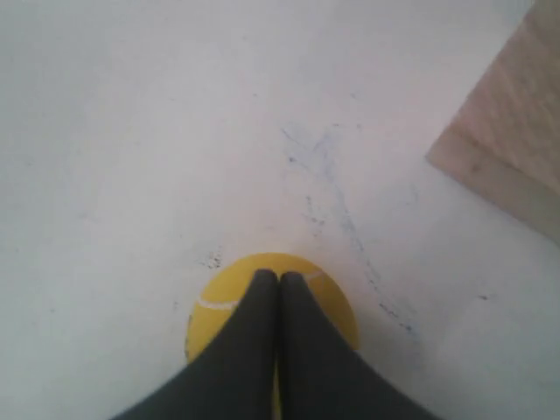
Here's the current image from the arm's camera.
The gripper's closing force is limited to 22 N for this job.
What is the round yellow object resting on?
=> It is resting on a white surface with dark scuff marks.
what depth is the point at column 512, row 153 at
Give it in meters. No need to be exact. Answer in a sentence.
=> The camera is 0.11 metres from the point at column 512, row 153.
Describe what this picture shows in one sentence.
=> A dark gripper reaches over a yellow ball with a pale curved line on it, on a scuffed white surface with a light brown block-like object near the corner.
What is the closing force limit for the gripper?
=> 22 N
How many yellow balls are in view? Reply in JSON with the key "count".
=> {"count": 1}
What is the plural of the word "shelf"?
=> The plural of "shelf" is "shelves".
